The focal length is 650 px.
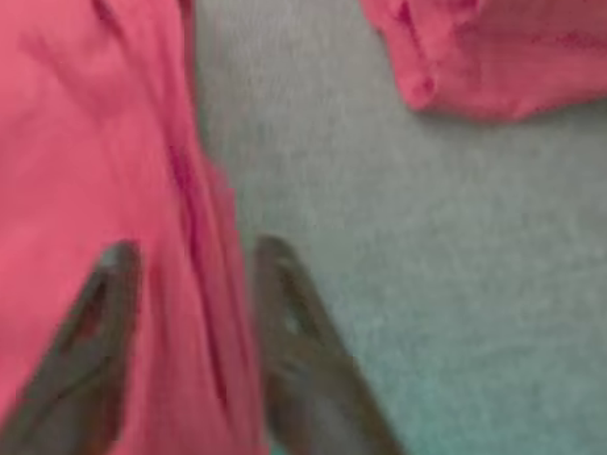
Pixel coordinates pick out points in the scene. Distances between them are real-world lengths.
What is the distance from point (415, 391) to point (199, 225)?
0.052 meters

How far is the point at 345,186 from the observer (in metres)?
0.151

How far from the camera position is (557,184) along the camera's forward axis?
0.151 metres

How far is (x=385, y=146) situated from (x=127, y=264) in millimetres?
80

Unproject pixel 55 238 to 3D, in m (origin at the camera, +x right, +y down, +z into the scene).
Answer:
(-0.053, 0.003, 0.134)

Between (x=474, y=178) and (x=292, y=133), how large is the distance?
42 mm

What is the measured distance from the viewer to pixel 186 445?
111 mm

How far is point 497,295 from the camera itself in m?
0.138

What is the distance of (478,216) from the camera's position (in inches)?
5.79

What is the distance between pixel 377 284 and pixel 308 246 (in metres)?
0.016

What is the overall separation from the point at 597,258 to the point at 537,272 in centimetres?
1.2

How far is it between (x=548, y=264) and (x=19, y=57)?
137 mm

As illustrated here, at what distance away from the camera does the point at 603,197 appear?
0.490 ft

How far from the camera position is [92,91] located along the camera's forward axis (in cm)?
15.1

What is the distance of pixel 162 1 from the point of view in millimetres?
170

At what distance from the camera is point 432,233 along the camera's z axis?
145 mm

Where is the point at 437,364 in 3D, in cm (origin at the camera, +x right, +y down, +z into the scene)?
(2.5, 2.6, 13.2)

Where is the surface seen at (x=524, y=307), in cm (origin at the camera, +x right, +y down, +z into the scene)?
(4.3, 1.6, 13.8)

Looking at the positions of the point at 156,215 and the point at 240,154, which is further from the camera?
the point at 240,154
